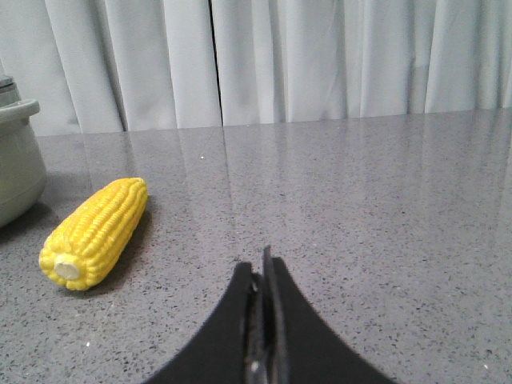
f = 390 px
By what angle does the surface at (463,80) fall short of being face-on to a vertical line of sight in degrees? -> 85
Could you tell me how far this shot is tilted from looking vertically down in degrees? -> 67
